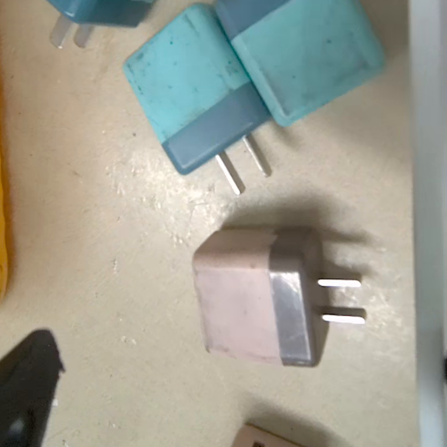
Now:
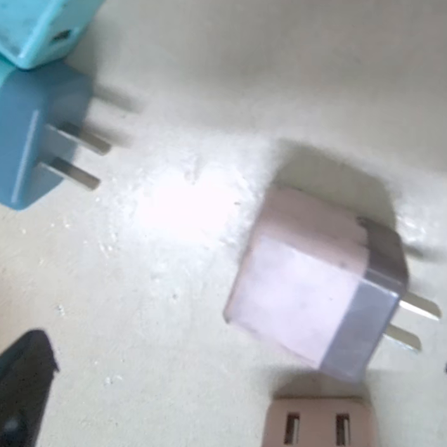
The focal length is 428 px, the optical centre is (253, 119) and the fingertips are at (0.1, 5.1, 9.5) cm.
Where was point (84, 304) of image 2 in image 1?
[136, 271]
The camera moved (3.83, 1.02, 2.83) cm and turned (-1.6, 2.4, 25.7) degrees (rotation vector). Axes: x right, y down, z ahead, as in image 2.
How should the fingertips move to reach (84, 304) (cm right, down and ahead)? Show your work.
In image 1: (136, 271)
Lens distortion: small
With the camera's turn undone = (136, 271) rotated by (1.6, -2.4, -25.7) degrees = (194, 299)
Parallax in x = 194 - 84 = 110 px
Pixels from centre = 194 - 253 = -59 px
Depth = (focal length * move right - pixels from centre * move ahead) / parallax = (428 * 3.83 - (-59) * 2.83) / 110 = (1639.24 - (-166.97)) / 110 = 1806.21 / 110 = 16.4 cm
Right of the camera: about -6.5 cm
Down from the camera: about 6.7 cm
From the fingertips = (right, down, depth) - fingertips = (-6.5, 6.7, 16.4) - (0.1, 5.1, 9.5) = (-6.6, 1.6, 6.9) cm
Between the fingers? no
